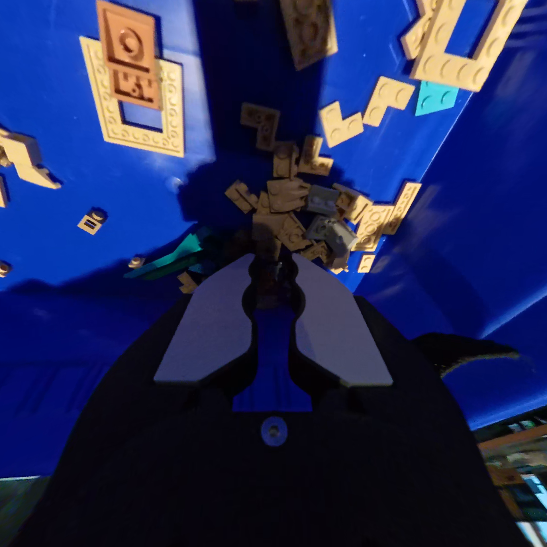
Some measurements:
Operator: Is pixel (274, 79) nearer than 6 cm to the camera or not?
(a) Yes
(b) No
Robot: b
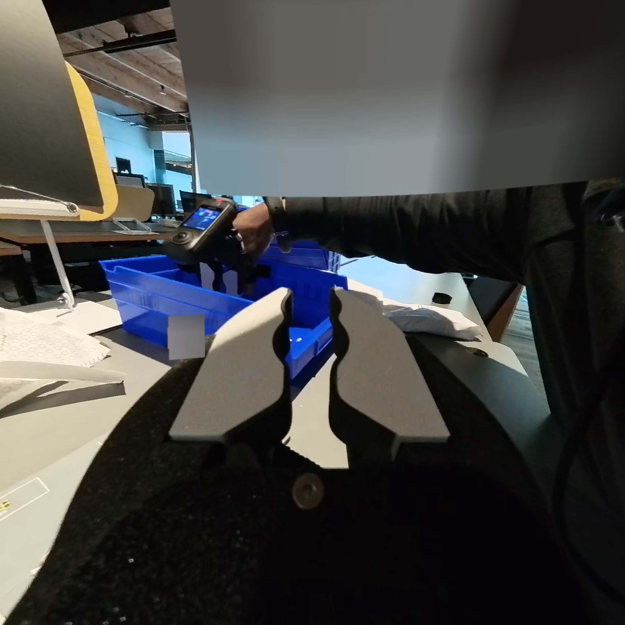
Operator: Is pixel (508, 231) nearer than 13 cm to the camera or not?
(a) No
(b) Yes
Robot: a
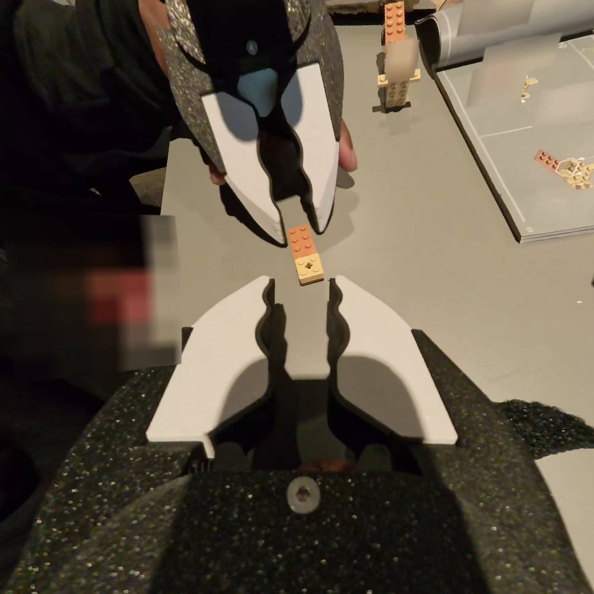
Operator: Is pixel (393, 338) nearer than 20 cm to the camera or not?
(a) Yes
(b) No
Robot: a
